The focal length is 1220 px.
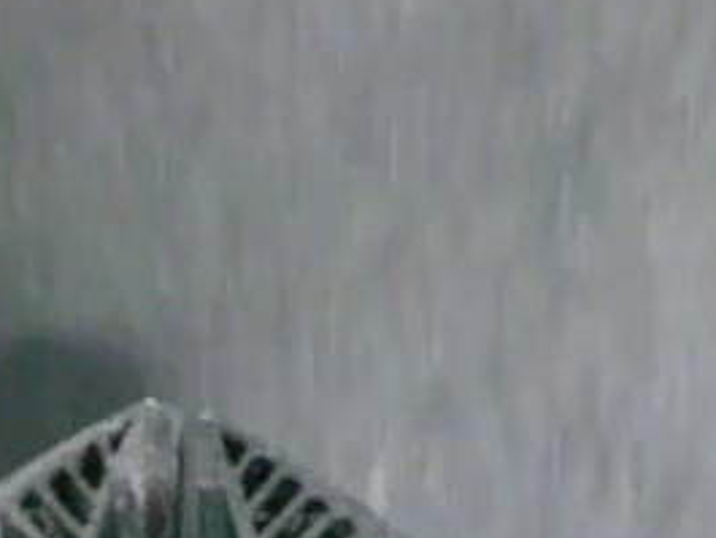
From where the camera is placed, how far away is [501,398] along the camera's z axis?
0.156 meters

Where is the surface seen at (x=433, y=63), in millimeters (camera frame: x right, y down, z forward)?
(10, -28, 167)

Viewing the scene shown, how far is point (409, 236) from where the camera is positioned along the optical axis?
0.161 metres

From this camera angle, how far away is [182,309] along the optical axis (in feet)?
0.517

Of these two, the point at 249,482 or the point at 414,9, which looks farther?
the point at 414,9

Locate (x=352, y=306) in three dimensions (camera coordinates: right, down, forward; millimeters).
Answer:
(-1, 5, 158)

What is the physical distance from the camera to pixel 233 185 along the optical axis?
162mm

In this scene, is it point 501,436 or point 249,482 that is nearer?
point 249,482

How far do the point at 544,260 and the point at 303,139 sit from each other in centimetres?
3.5

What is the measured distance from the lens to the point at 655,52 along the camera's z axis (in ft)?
0.550

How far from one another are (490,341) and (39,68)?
0.234 feet

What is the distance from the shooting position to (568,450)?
0.155 metres

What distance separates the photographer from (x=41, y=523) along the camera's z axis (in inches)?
4.49

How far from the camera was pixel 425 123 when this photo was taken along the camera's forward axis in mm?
165

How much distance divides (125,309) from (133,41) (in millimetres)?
38

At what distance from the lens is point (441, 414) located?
0.155m

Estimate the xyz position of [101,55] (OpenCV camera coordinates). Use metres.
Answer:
(-0.035, -0.030, 0.166)

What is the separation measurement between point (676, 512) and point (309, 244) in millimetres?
55

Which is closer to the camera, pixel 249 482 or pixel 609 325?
pixel 249 482

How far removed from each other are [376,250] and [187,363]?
0.094ft
